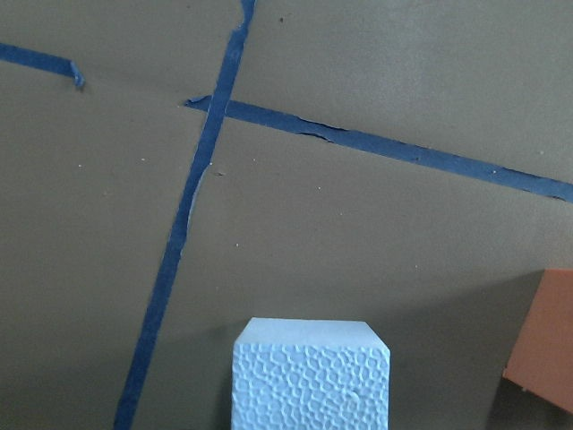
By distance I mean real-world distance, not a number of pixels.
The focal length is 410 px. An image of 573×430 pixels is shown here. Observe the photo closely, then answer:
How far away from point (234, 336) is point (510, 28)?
22.6cm

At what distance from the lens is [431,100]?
226 millimetres

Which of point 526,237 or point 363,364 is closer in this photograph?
point 363,364

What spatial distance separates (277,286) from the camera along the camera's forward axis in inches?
8.62

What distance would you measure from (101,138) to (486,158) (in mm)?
211

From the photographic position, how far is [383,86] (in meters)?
0.228

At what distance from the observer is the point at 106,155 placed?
229mm

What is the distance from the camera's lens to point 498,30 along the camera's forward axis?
0.229 m

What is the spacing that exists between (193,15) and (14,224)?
153mm

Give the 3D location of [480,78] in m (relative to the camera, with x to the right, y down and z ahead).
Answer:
(0.105, -0.074, 0.226)

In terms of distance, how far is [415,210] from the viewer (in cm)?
22.0

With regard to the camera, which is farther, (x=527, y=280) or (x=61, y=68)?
(x=61, y=68)

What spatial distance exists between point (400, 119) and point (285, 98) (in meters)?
0.064

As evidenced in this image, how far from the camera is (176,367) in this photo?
0.710ft

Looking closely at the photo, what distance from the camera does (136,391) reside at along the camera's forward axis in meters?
0.216

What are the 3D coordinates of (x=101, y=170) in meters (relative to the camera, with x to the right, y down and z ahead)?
(-0.103, -0.024, 0.228)

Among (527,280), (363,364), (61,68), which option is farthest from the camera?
(61,68)

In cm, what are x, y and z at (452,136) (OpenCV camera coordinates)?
(8.9, -4.2, 22.4)

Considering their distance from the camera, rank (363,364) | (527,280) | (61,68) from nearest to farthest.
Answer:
(363,364) < (527,280) < (61,68)

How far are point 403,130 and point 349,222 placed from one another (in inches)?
2.30

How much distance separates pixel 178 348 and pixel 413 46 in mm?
207

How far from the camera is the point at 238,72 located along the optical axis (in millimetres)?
231

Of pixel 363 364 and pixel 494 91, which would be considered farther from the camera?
pixel 494 91
